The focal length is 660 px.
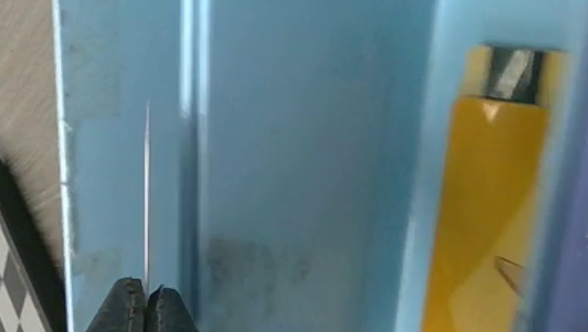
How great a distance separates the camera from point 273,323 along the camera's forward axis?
0.537 ft

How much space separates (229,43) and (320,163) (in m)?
0.041

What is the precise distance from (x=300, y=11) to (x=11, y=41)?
31.5cm

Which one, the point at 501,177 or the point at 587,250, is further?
the point at 501,177

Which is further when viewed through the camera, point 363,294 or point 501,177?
point 363,294

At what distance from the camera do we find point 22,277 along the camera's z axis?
39.2 centimetres

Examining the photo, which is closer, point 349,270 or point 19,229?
point 349,270

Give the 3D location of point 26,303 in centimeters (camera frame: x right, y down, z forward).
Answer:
(-17.0, 8.7, 39.2)

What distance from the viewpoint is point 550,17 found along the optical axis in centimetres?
15.9

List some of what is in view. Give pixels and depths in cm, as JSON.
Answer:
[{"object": "thin card", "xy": [145, 188], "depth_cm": 21.3}, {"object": "wall", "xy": [249, 58], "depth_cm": 14.1}, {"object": "yellow card", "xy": [479, 273], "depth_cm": 16.9}]

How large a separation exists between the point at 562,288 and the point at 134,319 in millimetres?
67

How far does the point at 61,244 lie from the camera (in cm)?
38.7

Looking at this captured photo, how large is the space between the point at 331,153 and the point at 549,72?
0.048 m

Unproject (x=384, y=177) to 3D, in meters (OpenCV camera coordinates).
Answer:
(0.022, 0.003, 0.180)

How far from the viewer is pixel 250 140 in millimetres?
146

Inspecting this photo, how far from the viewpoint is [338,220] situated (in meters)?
0.172

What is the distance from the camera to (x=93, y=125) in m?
0.197

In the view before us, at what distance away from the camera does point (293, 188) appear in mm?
158
